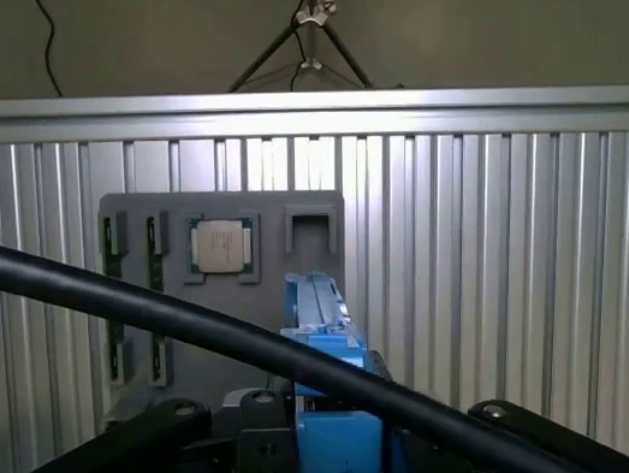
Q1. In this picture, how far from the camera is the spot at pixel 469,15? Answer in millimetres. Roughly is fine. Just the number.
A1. 1254

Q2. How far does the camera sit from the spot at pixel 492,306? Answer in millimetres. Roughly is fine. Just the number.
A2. 413

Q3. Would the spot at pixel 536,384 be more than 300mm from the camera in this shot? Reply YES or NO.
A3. YES.

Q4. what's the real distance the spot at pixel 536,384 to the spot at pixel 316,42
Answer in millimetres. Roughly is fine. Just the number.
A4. 836

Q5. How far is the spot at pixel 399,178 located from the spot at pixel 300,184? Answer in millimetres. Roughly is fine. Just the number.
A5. 84

